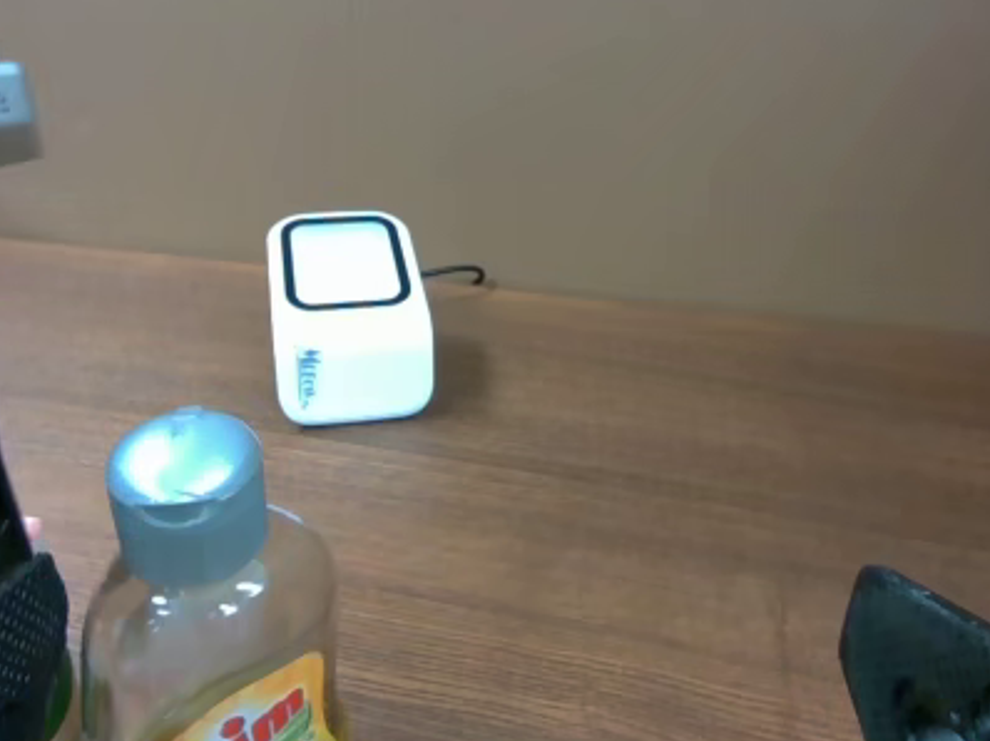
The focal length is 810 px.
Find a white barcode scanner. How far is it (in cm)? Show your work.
Position in the image: (349, 309)
Edge pixels: (272, 322), (428, 311)
Span in pixels = sqrt((428 - 272)**2 + (322 - 311)**2) = 156 px
Real span ~ 9.0 cm
Distance from the camera = focal length * real span / span in pixels = 810 * 9.0 / 156 = 46.7 cm
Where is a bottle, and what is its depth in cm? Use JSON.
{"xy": [210, 612], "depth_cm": 16.8}
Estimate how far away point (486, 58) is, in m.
0.584
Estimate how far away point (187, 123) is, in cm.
65.4
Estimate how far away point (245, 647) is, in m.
0.173
